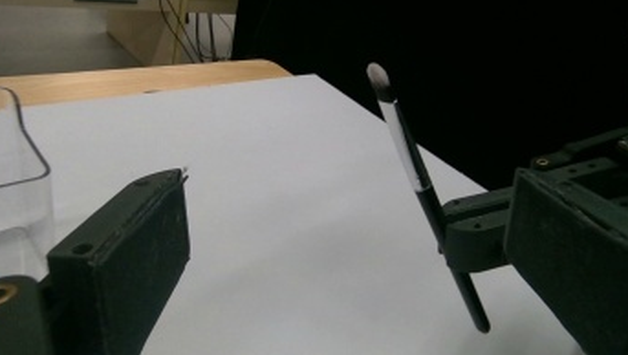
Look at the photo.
camera-nearest of the spot at 288,187 and the brush at 420,185 = brush at 420,185
camera-to-spot at 57,218 distance (centimetres) = 26.9
viewer distance to the spot at 77,123 (centimetres) = 35.5
the spot at 590,286 camera distance (centimetres) = 7.2
measured depth of the spot at 92,202 (centimetres) = 29.0
